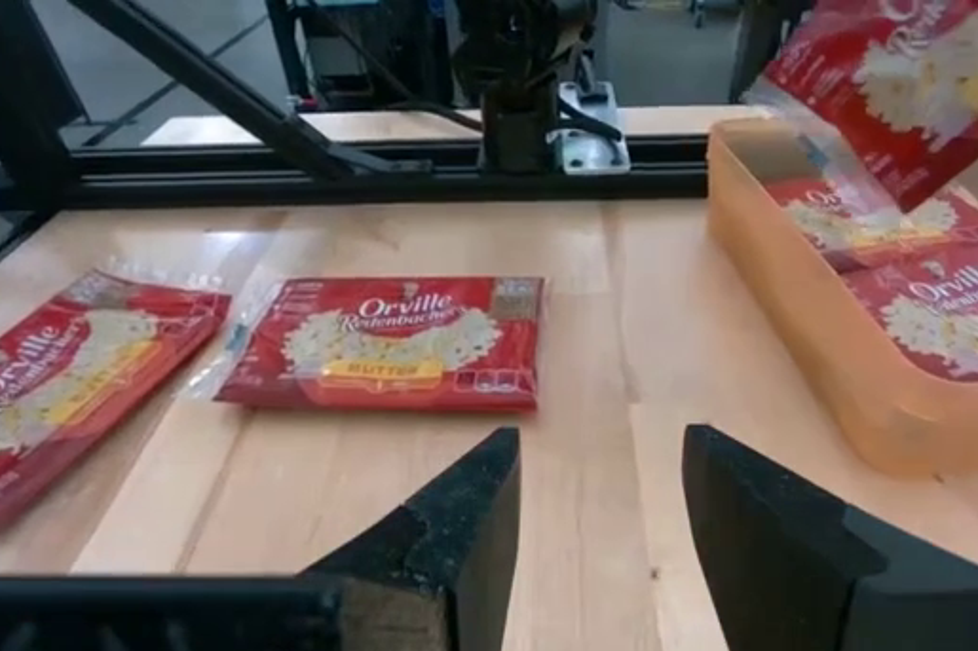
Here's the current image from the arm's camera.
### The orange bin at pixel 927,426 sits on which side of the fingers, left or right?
right

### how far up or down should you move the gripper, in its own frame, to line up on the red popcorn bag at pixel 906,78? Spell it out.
seven centimetres up

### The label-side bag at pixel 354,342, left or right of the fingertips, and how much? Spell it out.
eleven centimetres left

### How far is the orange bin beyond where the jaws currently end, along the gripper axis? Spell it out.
eleven centimetres

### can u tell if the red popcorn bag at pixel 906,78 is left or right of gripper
right

